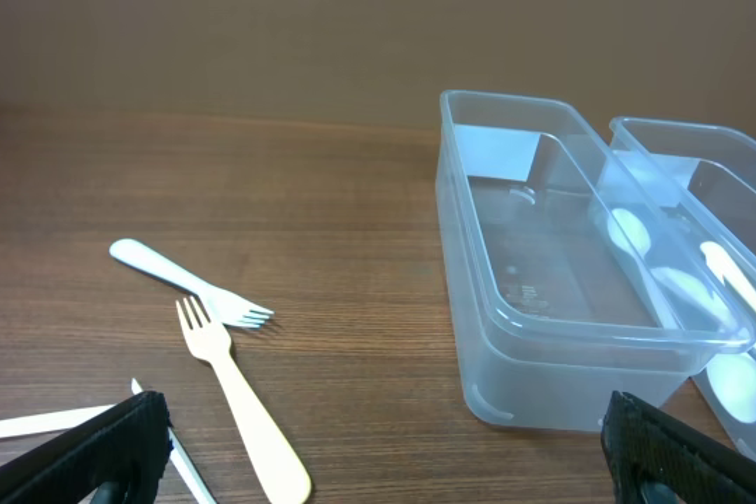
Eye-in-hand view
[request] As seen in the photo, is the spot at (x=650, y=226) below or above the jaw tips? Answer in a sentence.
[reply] The spot at (x=650, y=226) appears above the jaw tips in the photo.
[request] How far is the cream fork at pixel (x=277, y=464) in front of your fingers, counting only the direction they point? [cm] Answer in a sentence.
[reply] The cream fork at pixel (x=277, y=464) is 9.5 cm ahead.
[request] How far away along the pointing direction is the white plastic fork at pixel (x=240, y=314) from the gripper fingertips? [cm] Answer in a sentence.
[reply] That'd be 19.7 cm.
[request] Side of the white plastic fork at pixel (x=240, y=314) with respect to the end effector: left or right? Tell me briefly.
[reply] Hmm, left.
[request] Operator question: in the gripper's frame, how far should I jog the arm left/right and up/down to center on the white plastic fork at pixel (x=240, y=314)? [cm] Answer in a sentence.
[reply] Aligning the claw with the white plastic fork at pixel (x=240, y=314) in gripper coordinates takes 10.4 cm left and 10.7 cm down.
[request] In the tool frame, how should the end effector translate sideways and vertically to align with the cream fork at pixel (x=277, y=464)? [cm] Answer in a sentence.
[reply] The in-plane displacement from the gripper axis to the cream fork at pixel (x=277, y=464) amounts to 5.8 cm left and 13.4 cm down.
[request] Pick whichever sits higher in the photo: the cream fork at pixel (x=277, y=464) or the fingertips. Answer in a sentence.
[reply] In the photo, the fingertips appear higher than the cream fork at pixel (x=277, y=464).
